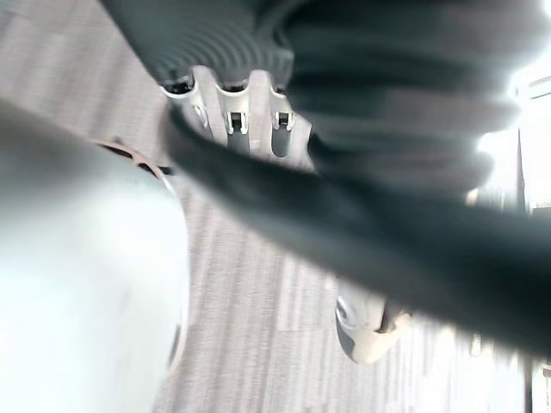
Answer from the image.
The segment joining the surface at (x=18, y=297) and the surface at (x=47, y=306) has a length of 1 centimetre.
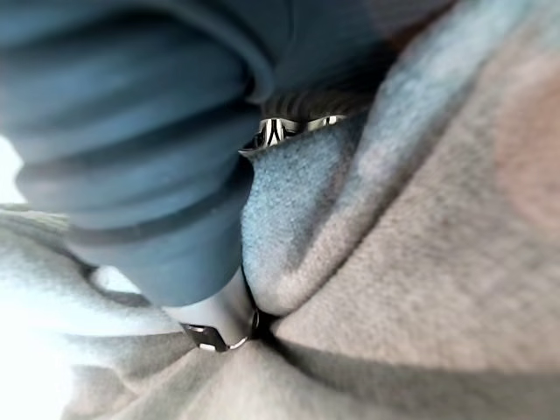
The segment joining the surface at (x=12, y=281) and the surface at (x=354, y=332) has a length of 9 centimetres.
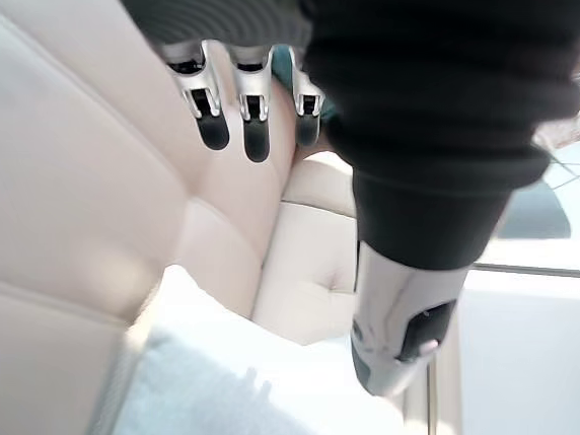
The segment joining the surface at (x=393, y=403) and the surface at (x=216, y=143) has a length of 69 centimetres.
